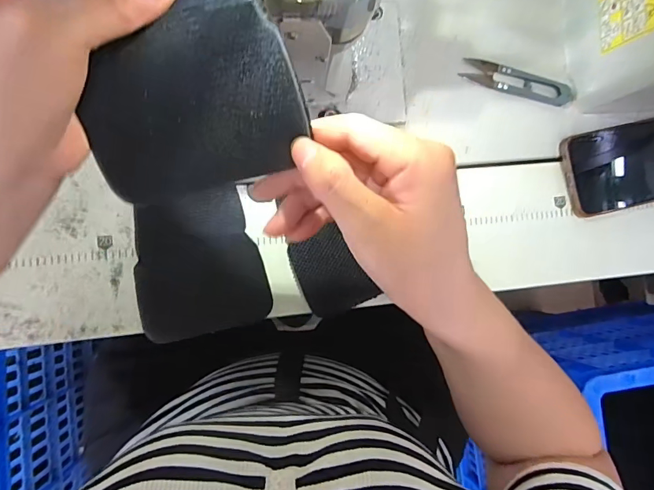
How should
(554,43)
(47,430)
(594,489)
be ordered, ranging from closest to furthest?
(594,489) < (554,43) < (47,430)

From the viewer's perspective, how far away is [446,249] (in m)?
0.202

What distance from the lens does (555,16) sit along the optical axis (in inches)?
15.18

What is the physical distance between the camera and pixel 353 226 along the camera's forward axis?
201mm

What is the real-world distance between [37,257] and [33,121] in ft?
0.716

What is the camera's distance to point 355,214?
19.9cm

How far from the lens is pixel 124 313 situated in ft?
1.136

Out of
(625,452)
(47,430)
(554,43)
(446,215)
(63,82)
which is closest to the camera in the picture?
(63,82)

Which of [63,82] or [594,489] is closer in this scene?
[63,82]

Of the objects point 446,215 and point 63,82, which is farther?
point 446,215

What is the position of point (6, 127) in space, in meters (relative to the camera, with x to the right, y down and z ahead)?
(-0.114, -0.042, 0.158)

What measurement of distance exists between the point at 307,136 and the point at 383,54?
0.654 ft

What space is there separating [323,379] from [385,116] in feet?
0.844

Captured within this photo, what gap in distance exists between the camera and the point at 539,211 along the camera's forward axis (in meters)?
0.401

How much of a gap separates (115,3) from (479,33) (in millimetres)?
320

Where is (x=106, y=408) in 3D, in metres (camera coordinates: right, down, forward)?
(-0.225, 0.167, 0.449)

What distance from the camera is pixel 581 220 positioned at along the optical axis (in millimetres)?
392

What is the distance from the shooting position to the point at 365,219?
198 millimetres

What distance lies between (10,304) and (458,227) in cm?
33.8

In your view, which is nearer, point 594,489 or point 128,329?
point 594,489

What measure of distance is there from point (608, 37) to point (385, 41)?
178 millimetres

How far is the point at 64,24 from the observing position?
0.158 m

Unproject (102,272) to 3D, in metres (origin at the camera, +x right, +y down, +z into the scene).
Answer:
(-0.177, 0.022, 0.347)
